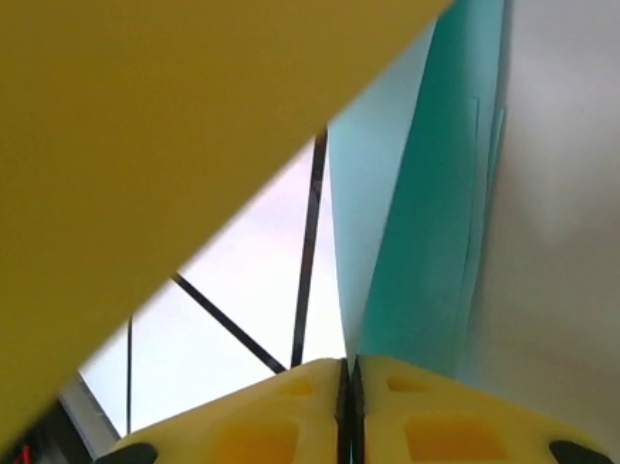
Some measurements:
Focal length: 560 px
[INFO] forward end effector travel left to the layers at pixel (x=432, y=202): 1.8 centimeters
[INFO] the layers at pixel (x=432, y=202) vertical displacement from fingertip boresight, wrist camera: 2.5 centimeters up
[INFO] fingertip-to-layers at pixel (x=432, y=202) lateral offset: 1.4 centimeters to the right
